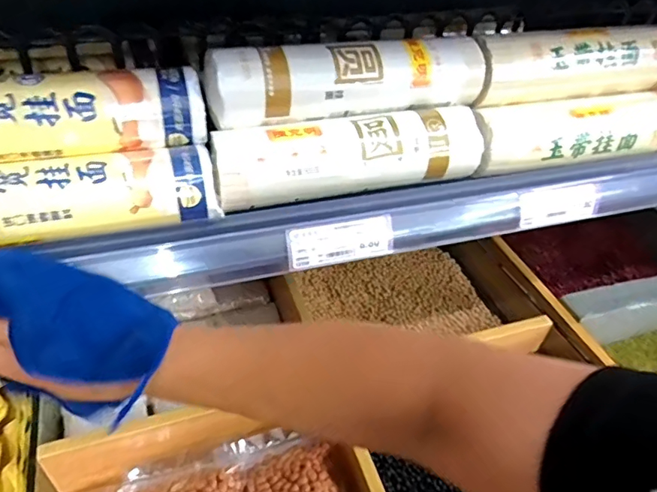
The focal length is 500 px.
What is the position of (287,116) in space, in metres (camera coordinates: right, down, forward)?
(-0.035, -0.110, 0.426)

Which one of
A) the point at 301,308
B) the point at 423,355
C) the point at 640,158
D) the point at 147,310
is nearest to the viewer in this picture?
the point at 423,355

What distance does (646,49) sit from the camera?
0.531m

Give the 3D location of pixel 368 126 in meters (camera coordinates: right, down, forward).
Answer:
(0.034, -0.102, 0.430)

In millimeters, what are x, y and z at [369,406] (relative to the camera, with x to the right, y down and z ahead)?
(23, 89, 278)

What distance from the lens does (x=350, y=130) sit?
42.5 cm

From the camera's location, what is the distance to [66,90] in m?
0.357

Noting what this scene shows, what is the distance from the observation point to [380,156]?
0.430 meters

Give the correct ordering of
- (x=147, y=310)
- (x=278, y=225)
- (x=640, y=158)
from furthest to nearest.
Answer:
(x=640, y=158), (x=278, y=225), (x=147, y=310)

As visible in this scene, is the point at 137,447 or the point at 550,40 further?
the point at 137,447

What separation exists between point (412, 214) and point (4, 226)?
332 millimetres

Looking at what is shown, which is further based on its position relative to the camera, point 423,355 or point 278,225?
point 278,225

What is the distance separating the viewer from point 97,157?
368mm

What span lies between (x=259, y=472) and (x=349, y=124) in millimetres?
394

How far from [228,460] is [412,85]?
462mm

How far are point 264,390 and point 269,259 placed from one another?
5.78 inches

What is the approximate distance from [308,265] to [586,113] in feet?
1.027

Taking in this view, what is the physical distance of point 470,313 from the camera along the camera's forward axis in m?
0.864

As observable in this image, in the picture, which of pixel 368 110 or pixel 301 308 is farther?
pixel 301 308

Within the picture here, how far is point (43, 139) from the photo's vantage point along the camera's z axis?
0.357 metres

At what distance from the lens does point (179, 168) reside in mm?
376

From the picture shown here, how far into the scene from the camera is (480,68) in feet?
1.526

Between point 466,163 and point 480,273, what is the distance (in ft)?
1.534
